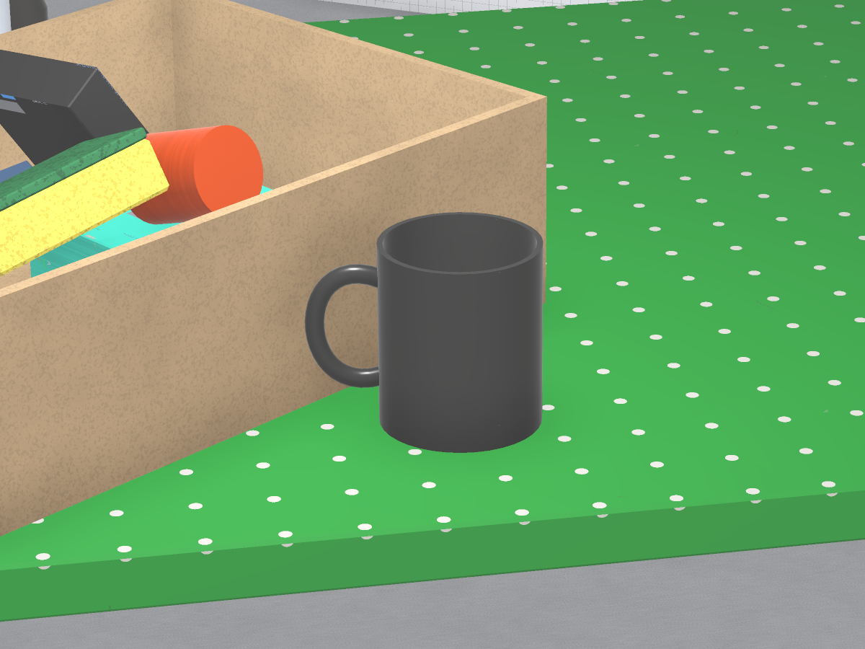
Prompt: How far is the box at [57, 104] from where the picture was taken (m)? Format: JSON
Response: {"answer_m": 1.76}

Prompt: Compute the depth of the mug at [448, 331] in camera coordinates. Give it in m. Format: JSON
Response: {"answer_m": 1.61}

Prompt: Looking at this photo, is the spot at [62, 624] farther from the camera than the cylinder at [202, 172]? Format: JSON
Response: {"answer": true}

Prompt: what's the real distance the spot at [124, 634] to the mug at [448, 331]
Give it in m. Format: JSON
Response: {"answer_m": 1.88}

Prompt: how far away is the spot at [721, 487] from the camera in this shot
Give it in m. Format: JSON
Response: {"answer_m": 1.60}

Prompt: Check whether the distance from the camera to the spot at [367, 347] is below 3m. Format: JSON
Response: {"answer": true}

Prompt: What's the depth to the spot at [27, 156] (m)? Format: JSON
Response: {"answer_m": 1.90}

Prompt: What is the depth value of the spot at [131, 265] (m)? Format: JSON
Response: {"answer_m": 1.57}

